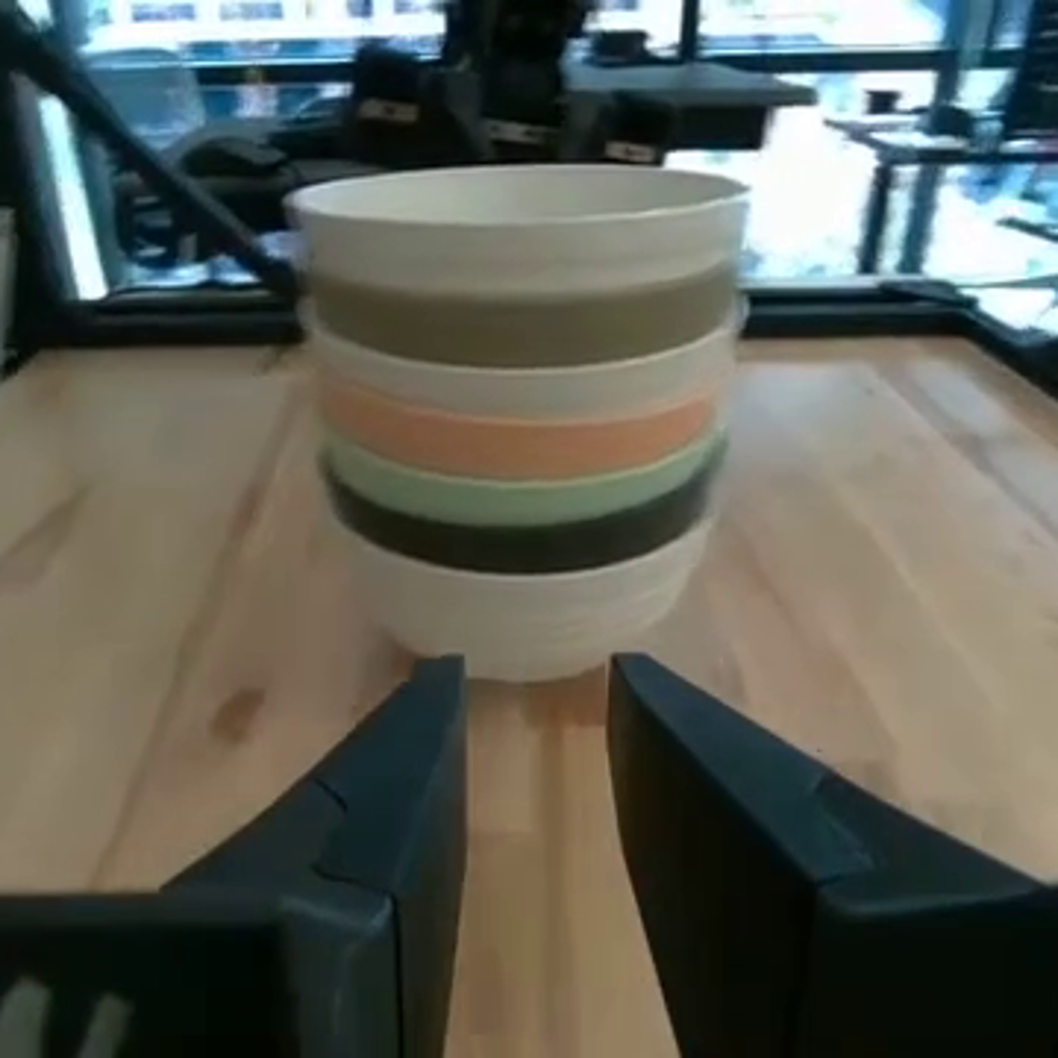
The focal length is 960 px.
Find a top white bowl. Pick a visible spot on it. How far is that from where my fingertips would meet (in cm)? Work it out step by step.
Where the fingertips would meet: at (552, 693), depth ≈ 10.9 cm
Top white bowl: at (489, 230), depth ≈ 25.6 cm
Ahead = object depth − fingertip depth = 25.6 − 10.9 = 14.7 cm
Right of the fingertips ≈ -0.2 cm
Down from the fingertips ≈ -9.9 cm
Distance = √(ahead² + right² + down²) = √(14.7² + (-0.2)² + (-9.9)²) = 17.7 cm
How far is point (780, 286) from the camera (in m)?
0.825
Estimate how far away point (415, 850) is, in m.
0.064
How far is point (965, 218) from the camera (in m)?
3.264
